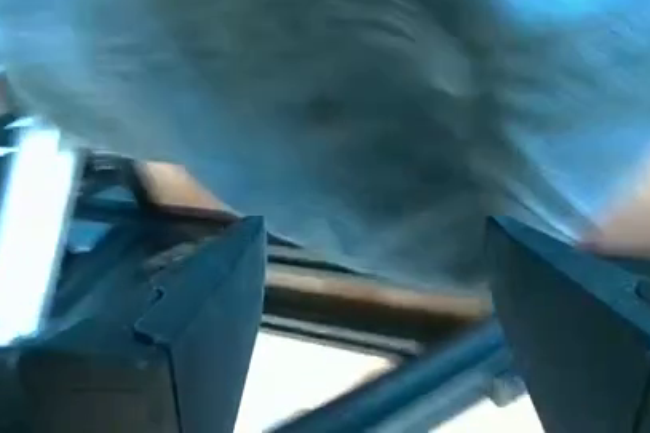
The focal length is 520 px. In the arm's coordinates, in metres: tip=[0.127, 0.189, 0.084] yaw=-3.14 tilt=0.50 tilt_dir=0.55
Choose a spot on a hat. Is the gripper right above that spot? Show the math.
Hat: at (342, 66)
Where the gripper would land: (435, 146)
Gap right in the image: about -0.031 m
Gap up in the image: about 0.013 m
Image right, in the arm's axes = (cos(yaw), sin(yaw)) = (cos(-3.14), sin(-3.14)) = (-1.000, -0.002)
Image up, in the arm's axes = (-sin(yaw), cos(yaw)) = (0.002, -1.000)
Move = gap right * image right + gap up * image up = -0.031 * (-1.000, -0.002) + 0.013 * (0.002, -1.000) = (0.031, -0.013) m
Target = tip + move = (0.127, 0.189) + (0.031, -0.013) = (0.158, 0.176) m
Length of the move = sqrt(0.031^2 + (-0.013)^2) = 0.034 m
Lined up (within 0.02 m)? 0.034 >= 0.02, so no
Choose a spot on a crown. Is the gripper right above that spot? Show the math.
Crown: at (342, 178)
Where the gripper would land: (435, 146)
Gap right in the image: about -0.026 m
Gap up in the image: about -0.018 m
Image right, in the arm's axes = (cos(yaw), sin(yaw)) = (cos(-3.14), sin(-3.14)) = (-1.000, -0.002)
Image up, in the arm's axes = (-sin(yaw), cos(yaw)) = (0.002, -1.000)
Move = gap right * image right + gap up * image up = -0.026 * (-1.000, -0.002) + (-0.018) * (0.002, -1.000) = (0.026, 0.018) m
Target = tip + move = (0.127, 0.189) + (0.026, 0.018) = (0.153, 0.207) m
Length of the move = sqrt(0.026^2 + 0.018^2) = 0.032 m
Lined up (within 0.02 m)? 0.032 >= 0.02, so no
